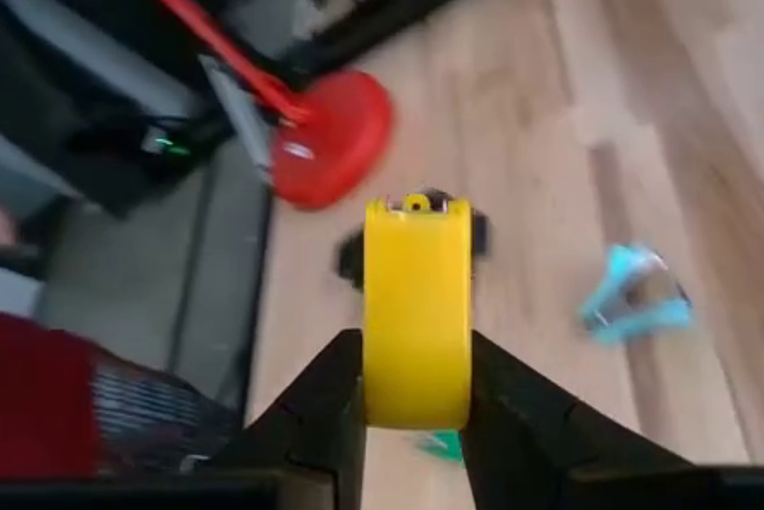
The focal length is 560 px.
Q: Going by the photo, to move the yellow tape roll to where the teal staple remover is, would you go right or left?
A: Right
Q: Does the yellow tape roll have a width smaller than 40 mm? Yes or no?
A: Yes
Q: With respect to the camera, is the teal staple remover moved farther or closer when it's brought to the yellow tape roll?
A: Closer
